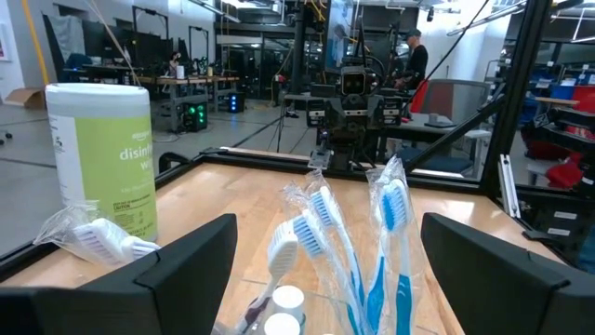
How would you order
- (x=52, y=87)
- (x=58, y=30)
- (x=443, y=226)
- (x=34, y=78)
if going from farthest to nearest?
(x=34, y=78) → (x=58, y=30) → (x=52, y=87) → (x=443, y=226)

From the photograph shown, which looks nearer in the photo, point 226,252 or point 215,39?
point 226,252

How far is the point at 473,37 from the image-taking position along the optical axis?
17.123ft

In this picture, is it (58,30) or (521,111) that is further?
(58,30)

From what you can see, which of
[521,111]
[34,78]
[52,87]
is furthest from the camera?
[34,78]

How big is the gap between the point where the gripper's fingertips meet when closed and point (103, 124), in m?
0.325

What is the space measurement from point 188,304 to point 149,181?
14.40 inches

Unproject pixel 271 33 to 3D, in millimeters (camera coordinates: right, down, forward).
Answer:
(-524, -2490, 5442)

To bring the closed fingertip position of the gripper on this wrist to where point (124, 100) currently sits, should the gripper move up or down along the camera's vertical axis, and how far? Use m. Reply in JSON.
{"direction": "up", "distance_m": 0.098}

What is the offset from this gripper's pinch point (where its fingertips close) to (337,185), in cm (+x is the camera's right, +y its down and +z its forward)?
(7.8, 1.7, 60.6)

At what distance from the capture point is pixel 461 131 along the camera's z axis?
687 millimetres

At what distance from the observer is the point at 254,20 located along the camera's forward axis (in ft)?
17.901

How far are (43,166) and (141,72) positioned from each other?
6.208 feet

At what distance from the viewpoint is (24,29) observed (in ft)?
15.470

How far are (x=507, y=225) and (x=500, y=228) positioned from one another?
27mm

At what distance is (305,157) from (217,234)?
78.6cm

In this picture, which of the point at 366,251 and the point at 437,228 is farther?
the point at 366,251

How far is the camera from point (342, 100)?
588 millimetres

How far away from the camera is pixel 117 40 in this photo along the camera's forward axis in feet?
13.095

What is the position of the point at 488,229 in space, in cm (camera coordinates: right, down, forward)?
(34.9, 10.9, 55.3)

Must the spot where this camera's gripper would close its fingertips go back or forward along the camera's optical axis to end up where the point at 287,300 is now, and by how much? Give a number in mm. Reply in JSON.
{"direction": "forward", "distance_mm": 97}

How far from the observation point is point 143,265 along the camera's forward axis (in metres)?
0.067

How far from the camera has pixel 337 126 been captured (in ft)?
1.814

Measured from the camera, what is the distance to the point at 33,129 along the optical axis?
4.199 m

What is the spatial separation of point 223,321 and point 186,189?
369 mm

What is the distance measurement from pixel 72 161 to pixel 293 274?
0.292 metres

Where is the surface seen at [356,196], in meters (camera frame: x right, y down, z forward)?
(0.123, 0.057, 0.654)
